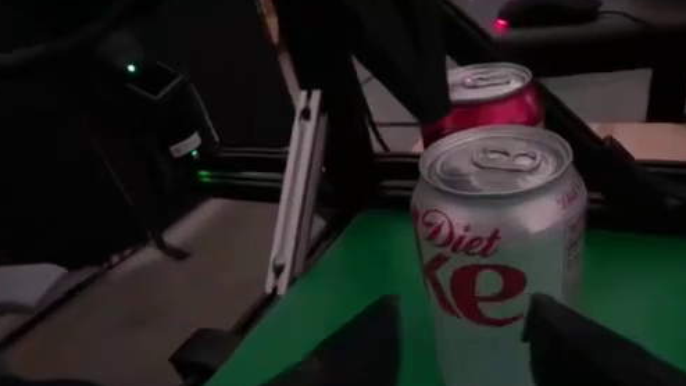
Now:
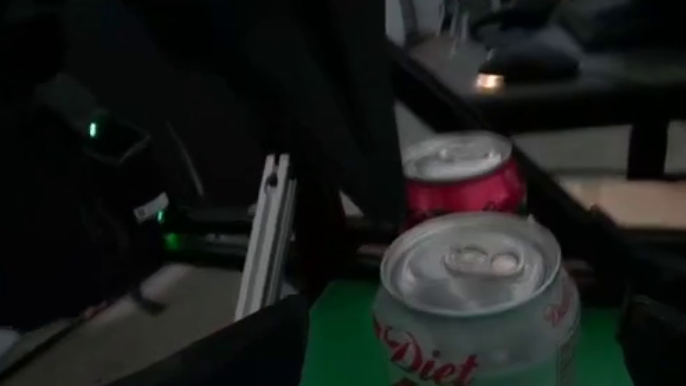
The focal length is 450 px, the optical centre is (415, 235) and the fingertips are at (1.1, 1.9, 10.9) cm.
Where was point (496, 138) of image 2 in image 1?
[517, 69]
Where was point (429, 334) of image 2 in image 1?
[461, 213]
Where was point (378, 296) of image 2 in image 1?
[415, 192]
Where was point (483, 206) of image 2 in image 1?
[506, 122]
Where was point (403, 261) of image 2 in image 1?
[439, 160]
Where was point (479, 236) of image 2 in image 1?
[502, 142]
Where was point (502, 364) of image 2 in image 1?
[519, 237]
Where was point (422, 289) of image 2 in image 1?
[455, 180]
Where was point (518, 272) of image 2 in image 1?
[535, 167]
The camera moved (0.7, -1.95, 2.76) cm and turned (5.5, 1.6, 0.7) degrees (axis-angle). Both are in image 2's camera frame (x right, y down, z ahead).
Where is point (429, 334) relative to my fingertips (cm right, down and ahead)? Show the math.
In image 1: (461, 213)
Lens distortion: small
With the camera's turn undone = (461, 213) rotated by (-5.5, -1.6, -0.7) degrees = (448, 256)
Disparity in y = 256 - 334 = -78 px
Pixels from centre = 256 - 235 = 21 px
Depth = (focal length * move down - pixels from centre * move ahead) / disparity = (450 * (-1.95) - 21 * 2.76) / (-78) = (-877.5 - 57.96) / (-78) = -935.46 / (-78) = 12.0 cm
Right of the camera = (x - centre x) * depth / focal length = (429 - 415) * 12.0 / 450 = 0.4 cm
Down from the camera = (y - centre y) * depth / focal length = (334 - 235) * 12.0 / 450 = 2.6 cm
Offset = (right, down, depth) - fingertips = (0.4, 2.6, 12.0) - (1.1, 1.9, 10.9) = (-0.7, 0.7, 1.1) cm
Between the fingers? maybe
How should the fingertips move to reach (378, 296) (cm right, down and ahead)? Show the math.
In image 1: (415, 192)
Lens distortion: small
With the camera's turn undone = (415, 192) rotated by (-5.5, -1.6, -0.7) degrees = (402, 235)
Disparity in y = 235 - 296 = -61 px
Pixels from centre = 235 - 235 = 0 px
Depth = (focal length * move down - pixels from centre * move ahead) / disparity = (450 * (-1.95) - 0 * 2.76) / (-61) = (-877.5 - 0) / (-61) = -877.5 / (-61) = 14.4 cm
Right of the camera = (x - centre x) * depth / focal length = (378 - 415) * 14.4 / 450 = -1.2 cm
Down from the camera = (y - centre y) * depth / focal length = (296 - 235) * 14.4 / 450 = 2.0 cm
Offset = (right, down, depth) - fingertips = (-1.2, 2.0, 14.4) - (1.1, 1.9, 10.9) = (-2.3, 0.1, 3.5) cm
Between the fingers? no
